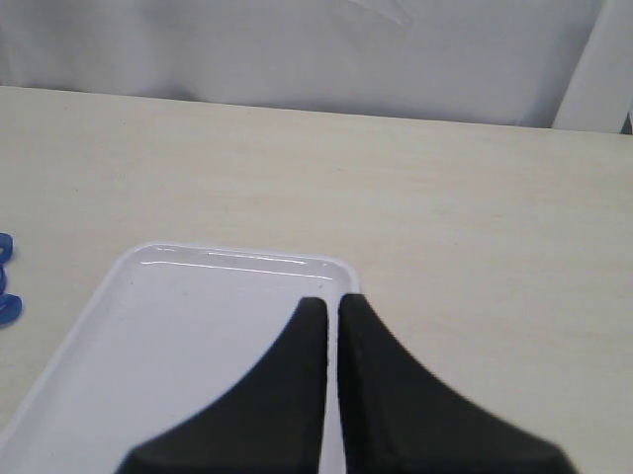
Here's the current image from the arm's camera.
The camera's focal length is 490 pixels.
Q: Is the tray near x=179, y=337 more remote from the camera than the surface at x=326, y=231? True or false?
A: False
